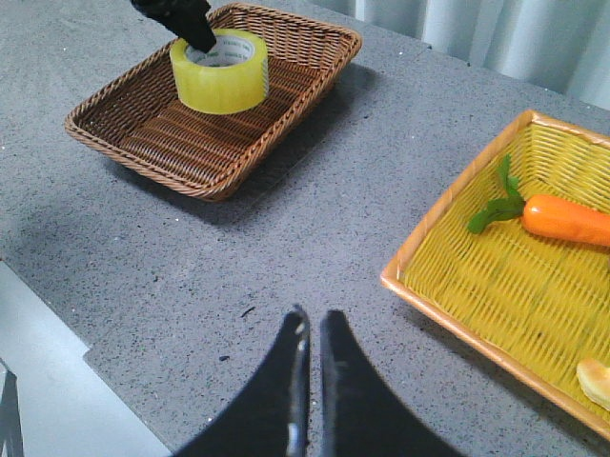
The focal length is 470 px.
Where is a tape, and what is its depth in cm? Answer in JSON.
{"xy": [221, 81], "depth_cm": 49.2}
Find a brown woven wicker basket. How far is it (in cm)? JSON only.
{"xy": [200, 154], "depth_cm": 58.4}
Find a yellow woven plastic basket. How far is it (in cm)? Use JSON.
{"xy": [524, 295], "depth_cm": 44.3}
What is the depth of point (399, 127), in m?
0.617
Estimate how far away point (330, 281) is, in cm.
47.4
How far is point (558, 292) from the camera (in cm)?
44.3
